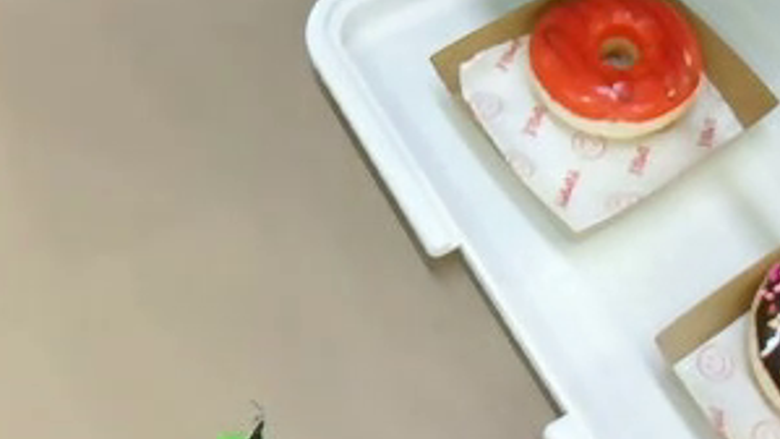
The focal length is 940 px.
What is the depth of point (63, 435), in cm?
41.4
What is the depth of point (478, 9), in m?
0.544
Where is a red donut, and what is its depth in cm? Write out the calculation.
Position in the image: (616, 53)
Opposite edges: (530, 64), (703, 64)
Span in the image = 703 - 530 = 173 px
Actual span ≈ 9.2 cm
Depth = focal length × actual span / span in the image = 940 × 9.2 / 173 = 50.0 cm
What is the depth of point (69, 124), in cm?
50.2
